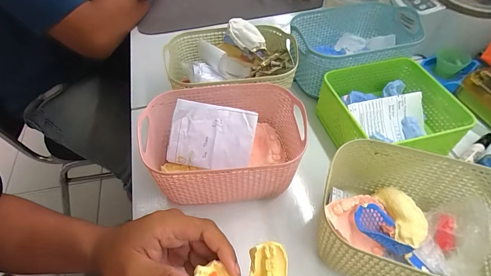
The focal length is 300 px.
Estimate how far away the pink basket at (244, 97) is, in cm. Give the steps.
Endpoints: (137, 144), (307, 144)
Actual size ≈ 19.5 cm
Size in pixels = 307 - 137 = 170 px
Depth = focal length * actual size / size in pixels = 300 * 19.5 / 170 = 34.4 cm
